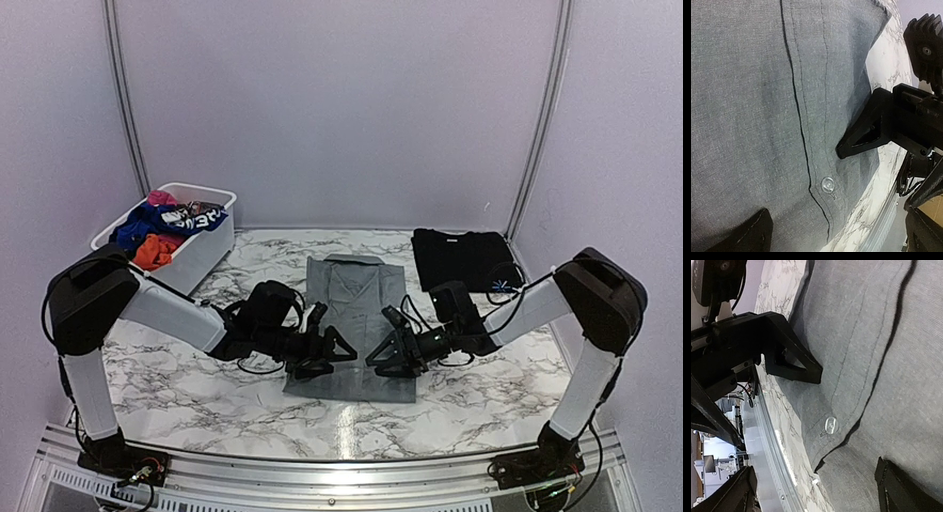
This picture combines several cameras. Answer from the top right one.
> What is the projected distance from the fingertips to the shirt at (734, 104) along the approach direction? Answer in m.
0.006
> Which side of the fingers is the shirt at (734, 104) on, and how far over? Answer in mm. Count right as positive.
-47
